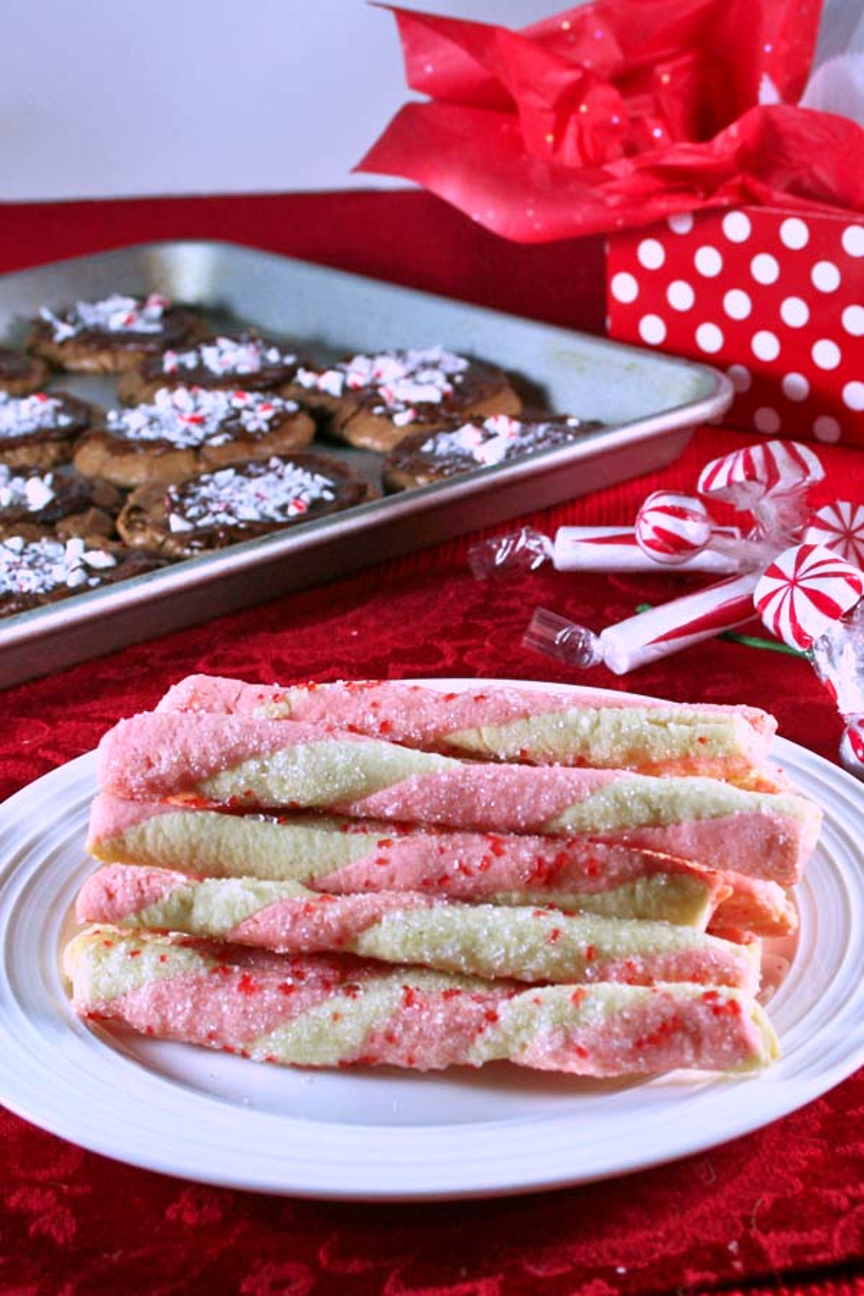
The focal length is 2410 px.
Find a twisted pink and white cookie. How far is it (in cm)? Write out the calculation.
Pixel: (451, 792)
Opposite edges: (100, 746), (814, 833)
Size in the image = √((814 − 100)² + (833 − 746)²) = 719 px
True size ≈ 14.4 cm
Distance = focal length × true size / size in the image = 2410 × 14.4 / 719 = 48.3 cm
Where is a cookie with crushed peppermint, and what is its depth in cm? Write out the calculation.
Pixel: (238, 503)
Opposite edges: (117, 526), (362, 480)
Size in the image = √((362 − 117)² + (526 − 480)²) = 249 px
True size ≈ 7.8 cm
Distance = focal length × true size / size in the image = 2410 × 7.8 / 249 = 75.5 cm
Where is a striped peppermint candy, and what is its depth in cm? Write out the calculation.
Pixel: (761, 473)
Opposite edges: (697, 484), (818, 460)
Size in the image = √((818 − 697)² + (484 − 460)²) = 123 px
True size ≈ 3.4 cm
Distance = focal length × true size / size in the image = 2410 × 3.4 / 123 = 66.6 cm
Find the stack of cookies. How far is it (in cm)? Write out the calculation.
Pixel: (441, 879)
Opposite edges: (95, 873), (786, 884)
Size in the image = √((786 − 95)² + (884 − 873)²) = 691 px
True size ≈ 13.7 cm
Distance = focal length × true size / size in the image = 2410 × 13.7 / 691 = 47.8 cm
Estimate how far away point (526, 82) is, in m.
0.822
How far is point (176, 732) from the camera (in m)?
0.492
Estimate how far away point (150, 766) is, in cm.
48.9
